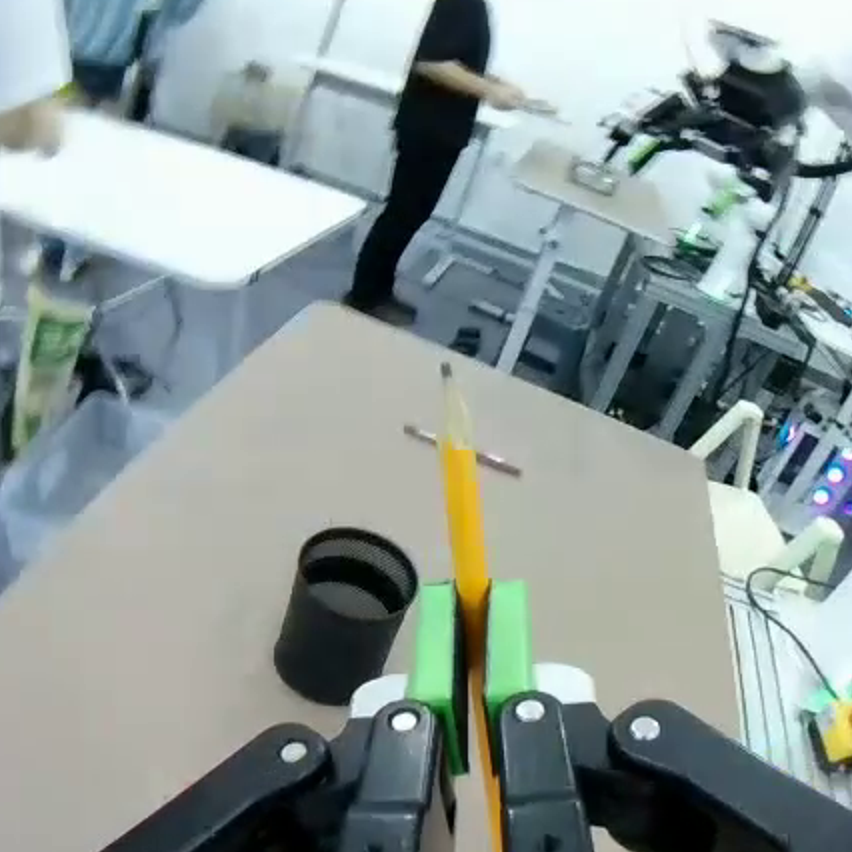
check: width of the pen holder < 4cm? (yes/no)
No
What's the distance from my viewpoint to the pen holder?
Around 51cm
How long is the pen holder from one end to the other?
Around 13cm
